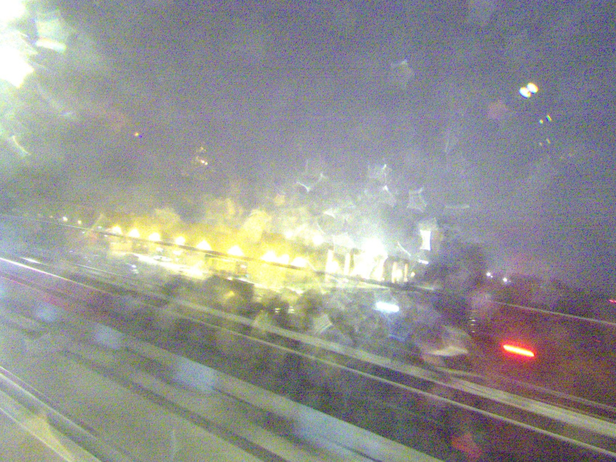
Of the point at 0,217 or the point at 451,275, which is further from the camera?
the point at 0,217

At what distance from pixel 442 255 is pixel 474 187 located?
0.69 meters

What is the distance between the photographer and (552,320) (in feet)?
13.6

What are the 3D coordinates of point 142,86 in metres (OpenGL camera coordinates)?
(-0.55, 0.46, -1.30)

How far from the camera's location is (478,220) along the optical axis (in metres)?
3.65

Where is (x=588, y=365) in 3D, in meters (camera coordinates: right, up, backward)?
(41.87, -19.21, -54.53)

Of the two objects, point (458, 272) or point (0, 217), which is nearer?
point (458, 272)

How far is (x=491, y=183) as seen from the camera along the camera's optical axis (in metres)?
3.49

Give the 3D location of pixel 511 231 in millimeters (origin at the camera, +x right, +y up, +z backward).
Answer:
(1931, -3, -3524)

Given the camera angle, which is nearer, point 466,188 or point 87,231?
point 466,188

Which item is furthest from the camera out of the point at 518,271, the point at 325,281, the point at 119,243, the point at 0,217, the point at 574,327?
the point at 0,217

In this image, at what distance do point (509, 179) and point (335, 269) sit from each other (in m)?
2.79

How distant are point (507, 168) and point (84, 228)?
29.8ft

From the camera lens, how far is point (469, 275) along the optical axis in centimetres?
365

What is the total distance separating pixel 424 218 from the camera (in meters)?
3.77

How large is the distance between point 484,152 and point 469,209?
54cm

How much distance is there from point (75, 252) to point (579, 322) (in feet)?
33.1

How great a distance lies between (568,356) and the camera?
59.5 m

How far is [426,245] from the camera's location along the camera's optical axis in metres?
3.84

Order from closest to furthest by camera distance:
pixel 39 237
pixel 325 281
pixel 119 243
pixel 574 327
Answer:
pixel 574 327 < pixel 325 281 < pixel 119 243 < pixel 39 237

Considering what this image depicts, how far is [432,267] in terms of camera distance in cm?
361

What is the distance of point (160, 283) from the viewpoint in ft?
24.9

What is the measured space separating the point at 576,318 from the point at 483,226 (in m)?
1.62
